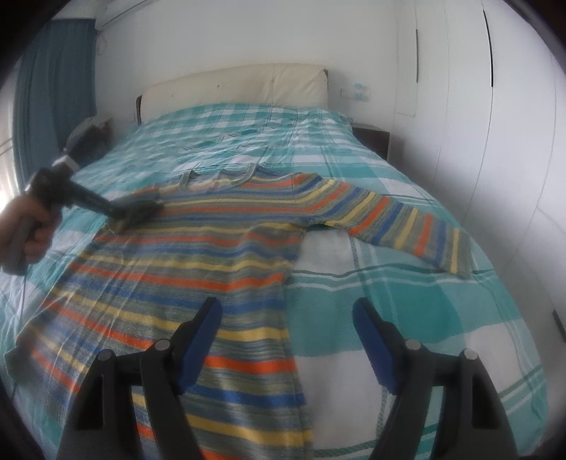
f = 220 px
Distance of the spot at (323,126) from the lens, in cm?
Depth: 105 cm.
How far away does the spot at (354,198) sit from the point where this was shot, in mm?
The camera is 334 mm from the spot at (354,198).
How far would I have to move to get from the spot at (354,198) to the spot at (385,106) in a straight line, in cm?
176 cm
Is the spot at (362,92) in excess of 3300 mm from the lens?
No
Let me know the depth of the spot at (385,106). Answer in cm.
147 cm or so.
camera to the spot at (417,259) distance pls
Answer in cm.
Somewhere near 23 cm.
